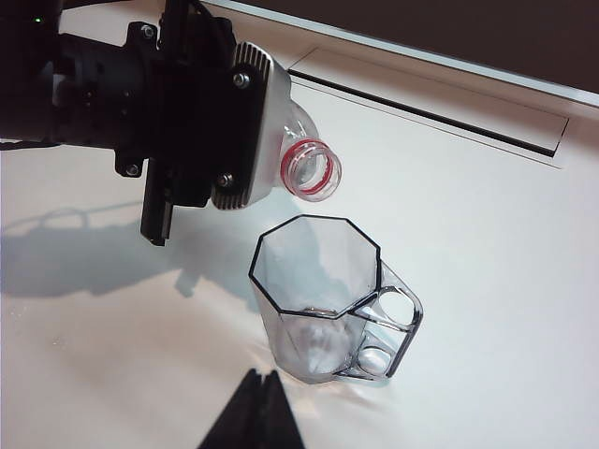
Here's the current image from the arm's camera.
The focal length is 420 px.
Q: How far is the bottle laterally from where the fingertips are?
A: right by 0.009 meters
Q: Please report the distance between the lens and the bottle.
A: 0.225 meters
